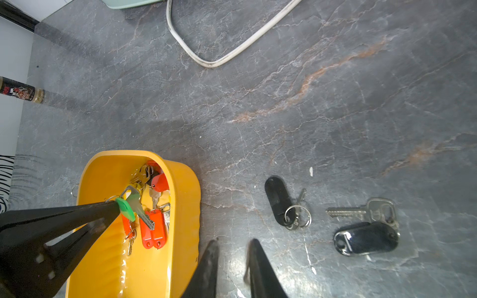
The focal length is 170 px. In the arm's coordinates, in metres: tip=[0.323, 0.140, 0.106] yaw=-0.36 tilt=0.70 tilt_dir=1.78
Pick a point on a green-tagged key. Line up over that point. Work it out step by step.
Green-tagged key: pixel (125, 207)
Going straight down, the gripper lands at: (270, 208)
Gap right in the image ≈ -0.155 m
Gap up in the image ≈ -0.003 m
Image right, in the arm's axes = (cos(yaw), sin(yaw)) = (cos(-0.36), sin(-0.36)) = (0.936, -0.352)
Image up, in the arm's axes = (-sin(yaw), cos(yaw)) = (0.352, 0.936)
Move = gap right * image right + gap up * image up = -0.155 * (0.936, -0.352) + (-0.003) * (0.352, 0.936) = (-0.146, 0.052) m
Target = tip + move = (0.323, 0.140) + (-0.146, 0.052) = (0.177, 0.192) m
Distance to move = sqrt((-0.146)^2 + 0.052^2) = 0.155 m
Lined up to begin with (within 0.02 m)? 0.155 >= 0.02, so no
